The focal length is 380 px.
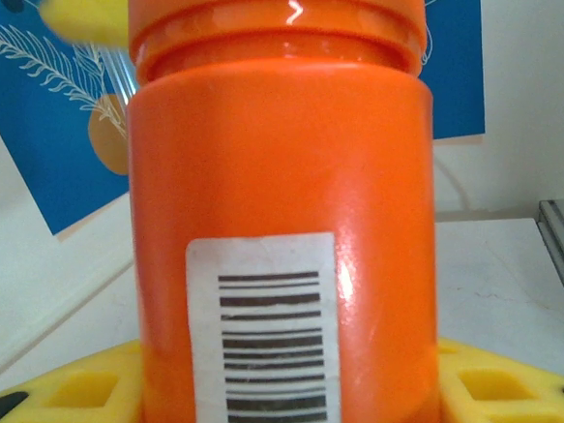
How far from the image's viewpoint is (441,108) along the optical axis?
23.86 inches

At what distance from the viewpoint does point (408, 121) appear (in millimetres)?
57

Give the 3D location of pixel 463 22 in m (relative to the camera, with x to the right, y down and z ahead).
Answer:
(0.266, -0.276, 0.545)

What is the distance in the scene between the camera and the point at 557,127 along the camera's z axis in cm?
55.9

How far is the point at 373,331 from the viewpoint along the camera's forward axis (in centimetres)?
5.4

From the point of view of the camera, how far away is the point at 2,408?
0.191 feet

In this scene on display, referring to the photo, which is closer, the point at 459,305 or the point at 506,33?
the point at 459,305

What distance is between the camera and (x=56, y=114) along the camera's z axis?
2.161 feet

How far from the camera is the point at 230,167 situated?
2.03 inches

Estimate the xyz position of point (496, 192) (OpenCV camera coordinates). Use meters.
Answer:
(0.362, -0.033, 0.631)

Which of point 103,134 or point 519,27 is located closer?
point 519,27

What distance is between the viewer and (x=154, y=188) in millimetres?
57

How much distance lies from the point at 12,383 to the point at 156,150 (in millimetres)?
613

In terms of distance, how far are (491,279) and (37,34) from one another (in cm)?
79.1

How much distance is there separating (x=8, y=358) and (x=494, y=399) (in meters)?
0.685

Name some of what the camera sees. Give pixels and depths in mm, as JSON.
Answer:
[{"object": "barcode label", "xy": [278, 335], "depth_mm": 51}]

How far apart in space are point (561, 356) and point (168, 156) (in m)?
0.431

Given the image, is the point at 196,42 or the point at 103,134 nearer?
the point at 196,42
